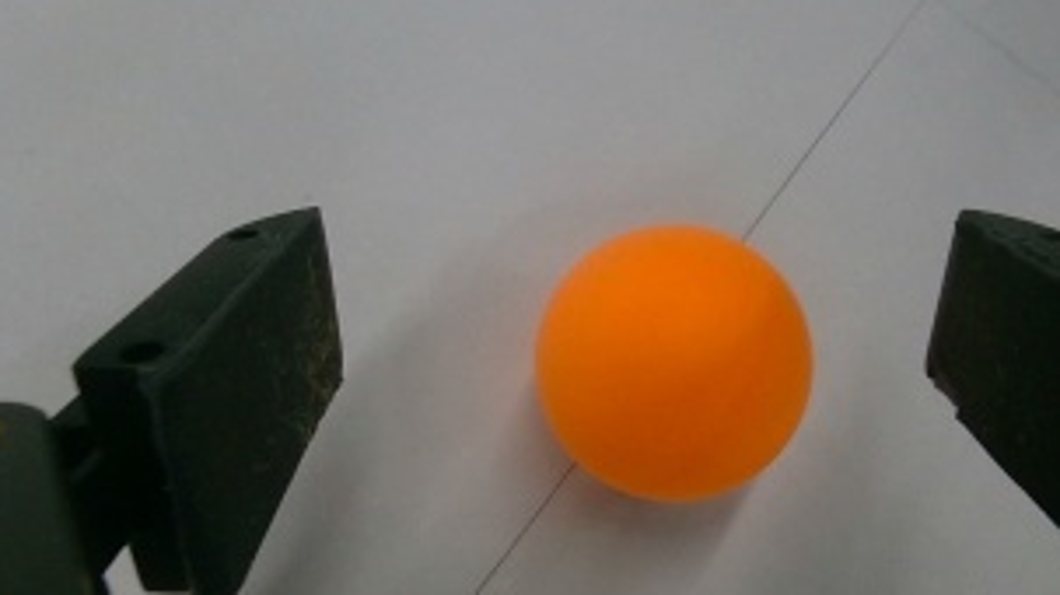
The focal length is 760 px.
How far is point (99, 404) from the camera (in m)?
0.065
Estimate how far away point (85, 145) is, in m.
0.125
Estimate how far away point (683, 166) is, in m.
0.148
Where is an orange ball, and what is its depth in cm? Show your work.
Position in the image: (676, 362)
Opposite edges: (536, 364), (813, 364)
Size in pixels = 813 - 536 = 277 px
Actual size ≈ 3.8 cm
Distance = focal length · actual size / size in pixels = 760 · 3.8 / 277 = 10.4 cm
